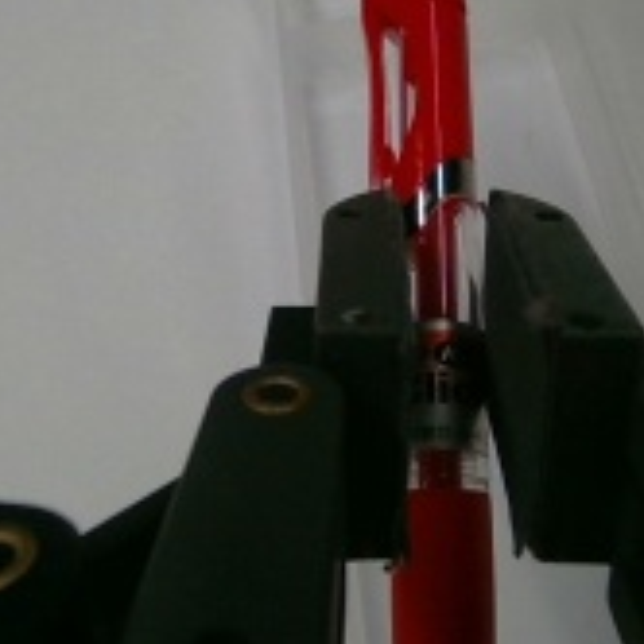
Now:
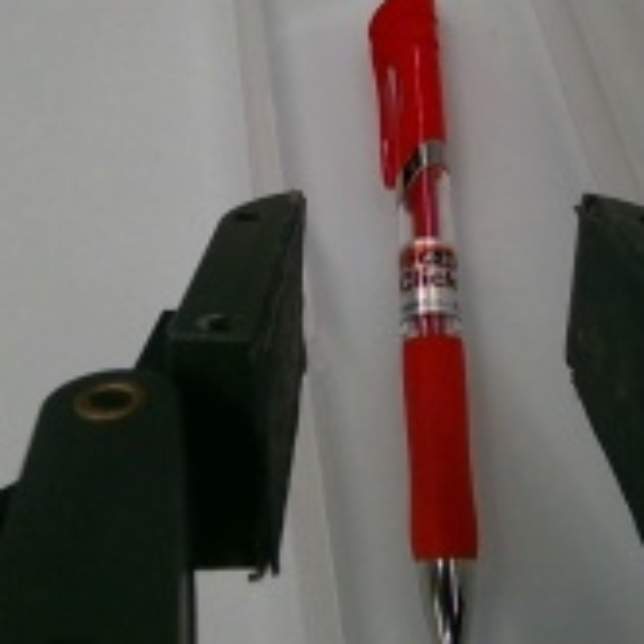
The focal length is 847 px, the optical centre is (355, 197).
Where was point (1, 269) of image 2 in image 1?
[37, 343]
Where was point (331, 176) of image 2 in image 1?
hidden
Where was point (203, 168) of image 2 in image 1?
[243, 253]
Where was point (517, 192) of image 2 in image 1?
hidden
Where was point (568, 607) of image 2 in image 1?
out of view
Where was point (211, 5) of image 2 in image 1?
[253, 87]
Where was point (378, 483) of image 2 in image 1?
hidden
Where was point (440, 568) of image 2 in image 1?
out of view
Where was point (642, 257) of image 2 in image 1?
on the gripper
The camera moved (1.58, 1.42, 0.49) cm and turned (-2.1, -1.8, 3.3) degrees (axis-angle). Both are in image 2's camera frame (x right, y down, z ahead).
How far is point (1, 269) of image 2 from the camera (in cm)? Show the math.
Same point in image 1: (37, 343)
Lens distortion: small
Without the rotation = (37, 343) rotated by (2.1, 1.8, -3.3) degrees = (77, 327)
Shift in x = 77 - 1 = 76 px
Pixels from centre = 77 - 355 = -278 px
Depth = (focal length * move right - pixels from centre * move ahead) / shift = (847 * 1.58 - (-278) * 0.49) / 76 = (1338.26 - (-136.22)) / 76 = 1474.48 / 76 = 19.4 cm
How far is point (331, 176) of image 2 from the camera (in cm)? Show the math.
Same point in image 1: hidden, so can't triangulate
Depth by eye ≈ 19.1 cm
